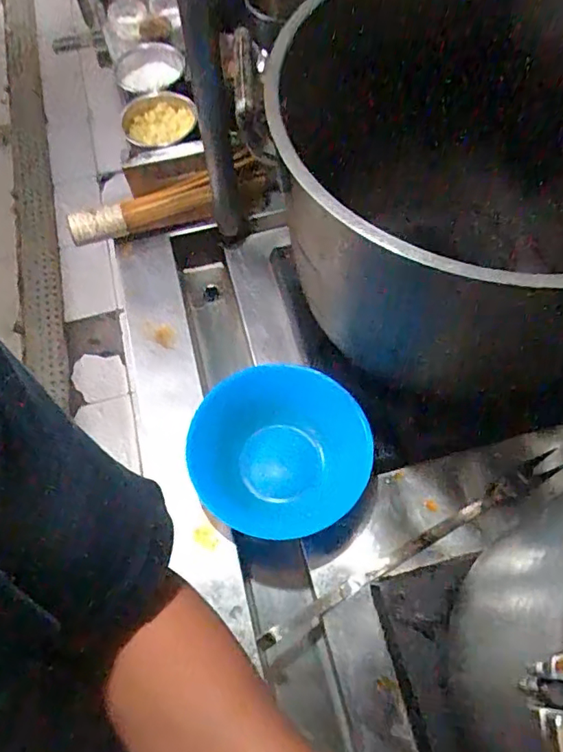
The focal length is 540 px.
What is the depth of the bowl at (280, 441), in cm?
67.8
